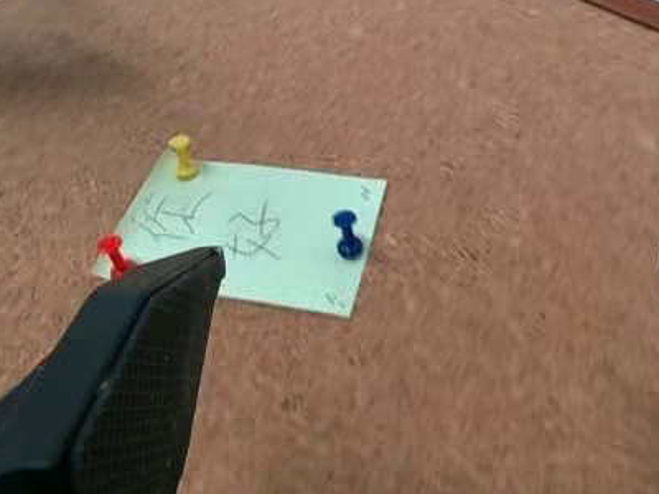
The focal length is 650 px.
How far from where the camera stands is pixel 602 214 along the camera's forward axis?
0.18 meters

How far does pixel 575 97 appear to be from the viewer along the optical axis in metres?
0.22

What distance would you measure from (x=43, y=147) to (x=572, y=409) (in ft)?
0.61

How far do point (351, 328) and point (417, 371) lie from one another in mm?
21

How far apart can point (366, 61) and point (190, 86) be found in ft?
0.22

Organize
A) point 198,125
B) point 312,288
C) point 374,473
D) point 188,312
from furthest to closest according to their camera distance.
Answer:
1. point 198,125
2. point 312,288
3. point 374,473
4. point 188,312

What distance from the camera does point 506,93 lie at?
0.22 meters

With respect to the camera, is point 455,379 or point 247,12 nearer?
point 455,379

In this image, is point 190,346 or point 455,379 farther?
point 455,379

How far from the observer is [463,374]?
158mm

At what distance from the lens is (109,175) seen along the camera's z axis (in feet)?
0.70

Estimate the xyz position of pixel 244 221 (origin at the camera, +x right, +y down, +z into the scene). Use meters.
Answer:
(-0.025, -0.008, 0.196)

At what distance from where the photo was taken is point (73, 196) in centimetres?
21.0

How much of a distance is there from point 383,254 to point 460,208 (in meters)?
0.03

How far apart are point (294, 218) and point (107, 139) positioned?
78mm

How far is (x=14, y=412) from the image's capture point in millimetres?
65

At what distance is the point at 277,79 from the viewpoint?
9.46 inches

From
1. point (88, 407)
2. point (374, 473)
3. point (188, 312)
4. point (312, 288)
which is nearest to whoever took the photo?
point (88, 407)

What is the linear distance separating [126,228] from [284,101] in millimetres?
72

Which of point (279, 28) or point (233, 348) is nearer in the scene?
point (233, 348)

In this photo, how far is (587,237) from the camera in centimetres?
18.0

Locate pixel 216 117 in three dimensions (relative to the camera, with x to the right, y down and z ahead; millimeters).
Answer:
(-39, -45, 229)

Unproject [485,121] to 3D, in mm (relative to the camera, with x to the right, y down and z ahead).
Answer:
(53, -43, 216)
